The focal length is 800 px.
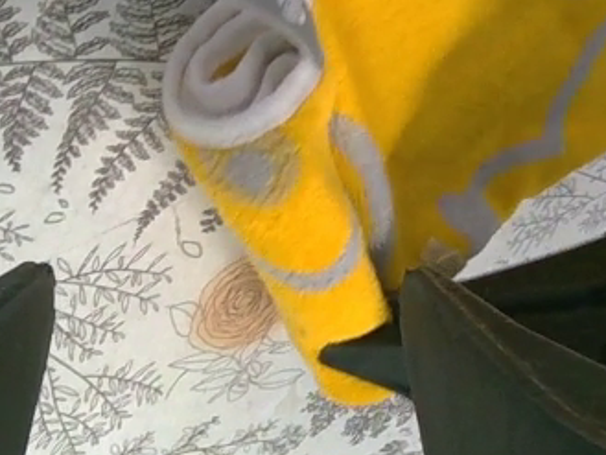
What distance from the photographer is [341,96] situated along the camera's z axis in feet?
0.657

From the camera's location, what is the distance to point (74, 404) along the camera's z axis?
0.774 feet

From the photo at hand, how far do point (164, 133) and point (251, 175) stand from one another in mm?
42

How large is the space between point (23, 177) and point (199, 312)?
0.082 meters

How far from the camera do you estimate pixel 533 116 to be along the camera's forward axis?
0.260m

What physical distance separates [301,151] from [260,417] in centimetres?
15.9

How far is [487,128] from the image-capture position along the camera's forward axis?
0.824 feet

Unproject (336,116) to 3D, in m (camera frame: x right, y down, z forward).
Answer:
(0.008, -0.027, 0.195)

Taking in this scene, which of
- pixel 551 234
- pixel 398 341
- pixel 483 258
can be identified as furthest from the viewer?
pixel 551 234

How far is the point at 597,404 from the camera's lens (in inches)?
3.39

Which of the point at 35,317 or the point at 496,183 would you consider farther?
the point at 496,183

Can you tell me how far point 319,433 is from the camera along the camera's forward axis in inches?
13.10

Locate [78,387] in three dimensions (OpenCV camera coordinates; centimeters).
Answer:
(-6.7, 4.7, 23.3)

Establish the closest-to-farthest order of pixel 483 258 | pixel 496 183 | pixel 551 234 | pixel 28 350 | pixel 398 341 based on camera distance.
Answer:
pixel 28 350 < pixel 398 341 < pixel 496 183 < pixel 483 258 < pixel 551 234

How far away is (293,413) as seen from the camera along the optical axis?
0.311m

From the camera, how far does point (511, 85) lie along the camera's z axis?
0.246 metres

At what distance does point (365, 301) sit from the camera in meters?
0.212

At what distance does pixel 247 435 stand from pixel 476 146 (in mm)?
137

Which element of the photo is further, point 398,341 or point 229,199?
point 398,341

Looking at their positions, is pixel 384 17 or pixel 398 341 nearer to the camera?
pixel 384 17

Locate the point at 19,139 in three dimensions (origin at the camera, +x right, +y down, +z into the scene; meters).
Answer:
(-0.065, -0.020, 0.176)

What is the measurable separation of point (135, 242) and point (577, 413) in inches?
5.94

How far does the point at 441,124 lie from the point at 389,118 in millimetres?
23
